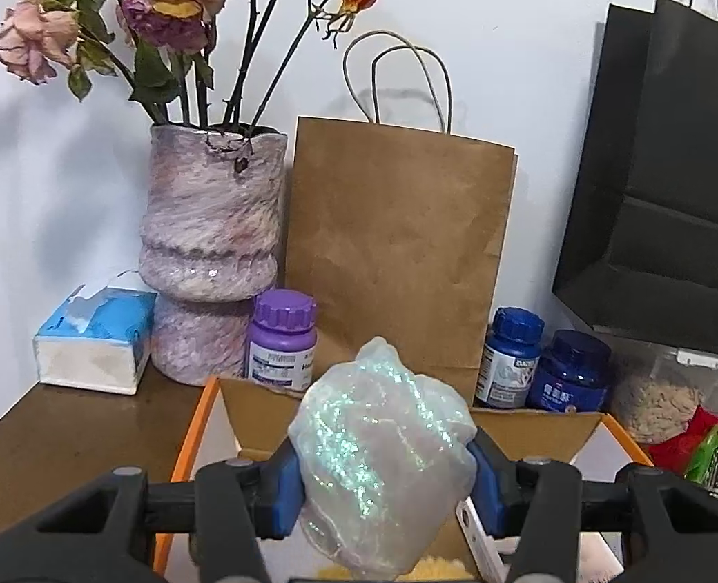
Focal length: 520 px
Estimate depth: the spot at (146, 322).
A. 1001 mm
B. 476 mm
B
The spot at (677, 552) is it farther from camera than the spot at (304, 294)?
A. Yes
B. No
B
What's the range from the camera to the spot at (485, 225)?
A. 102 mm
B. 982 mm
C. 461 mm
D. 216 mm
C
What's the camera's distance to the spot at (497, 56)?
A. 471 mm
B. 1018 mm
A
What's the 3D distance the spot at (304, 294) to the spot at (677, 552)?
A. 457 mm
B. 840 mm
A
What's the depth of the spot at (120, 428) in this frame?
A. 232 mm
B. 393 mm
B
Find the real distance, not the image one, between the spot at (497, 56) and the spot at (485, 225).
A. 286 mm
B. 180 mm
B
